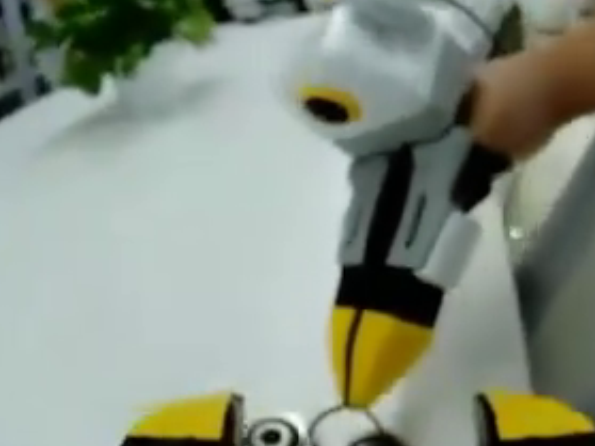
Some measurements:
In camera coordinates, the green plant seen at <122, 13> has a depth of 68.8 cm.
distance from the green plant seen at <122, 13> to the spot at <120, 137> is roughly 21.6 cm
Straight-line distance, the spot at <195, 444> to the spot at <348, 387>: 12.0 cm.
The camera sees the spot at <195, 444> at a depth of 8.9 cm.
